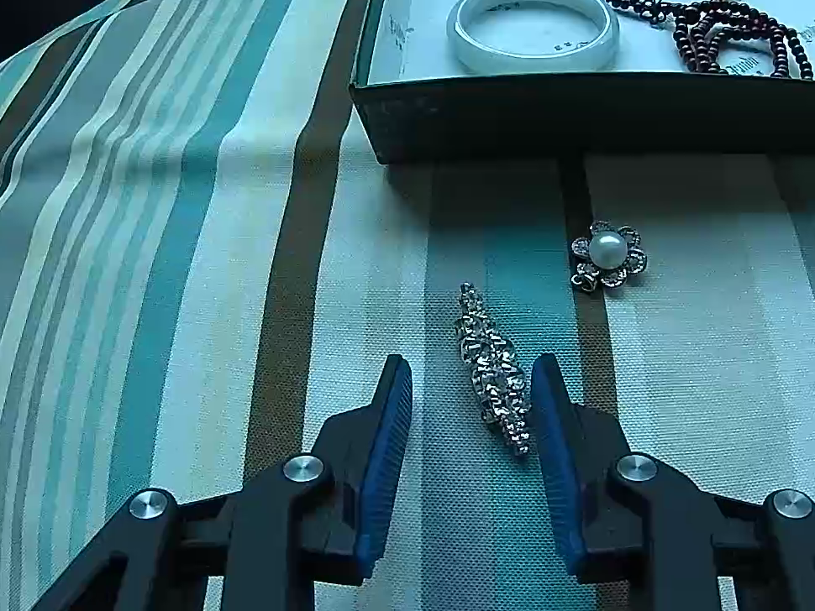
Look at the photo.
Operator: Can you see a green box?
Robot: yes
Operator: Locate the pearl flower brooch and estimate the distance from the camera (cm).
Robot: (608, 258), 13.7 cm
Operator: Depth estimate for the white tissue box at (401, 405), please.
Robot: not in view
